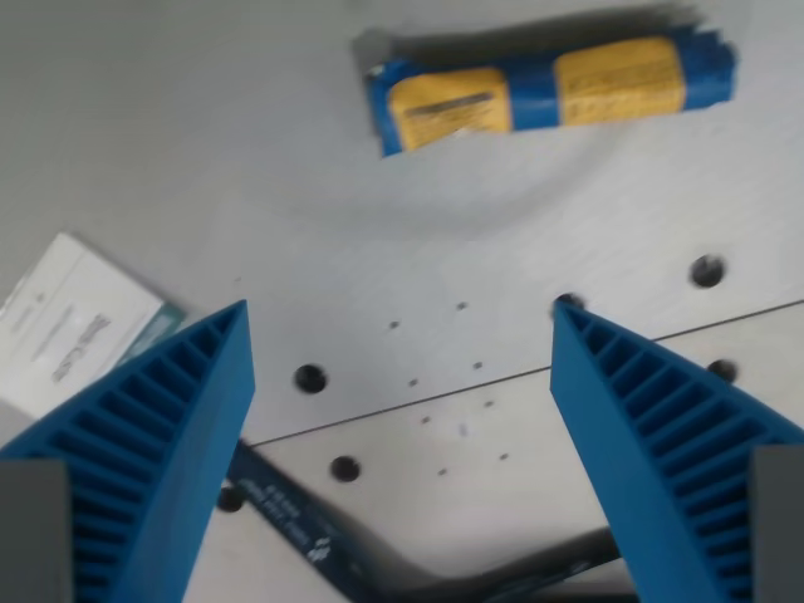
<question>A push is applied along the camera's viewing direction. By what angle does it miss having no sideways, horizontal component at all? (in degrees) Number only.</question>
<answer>24</answer>
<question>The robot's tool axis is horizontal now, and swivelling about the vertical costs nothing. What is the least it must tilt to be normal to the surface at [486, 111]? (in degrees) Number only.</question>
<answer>83</answer>
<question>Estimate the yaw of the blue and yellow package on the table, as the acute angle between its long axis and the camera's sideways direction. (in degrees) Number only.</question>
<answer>9</answer>
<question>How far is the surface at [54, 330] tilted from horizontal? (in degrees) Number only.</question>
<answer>3</answer>
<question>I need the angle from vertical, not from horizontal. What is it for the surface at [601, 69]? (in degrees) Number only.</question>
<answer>59</answer>
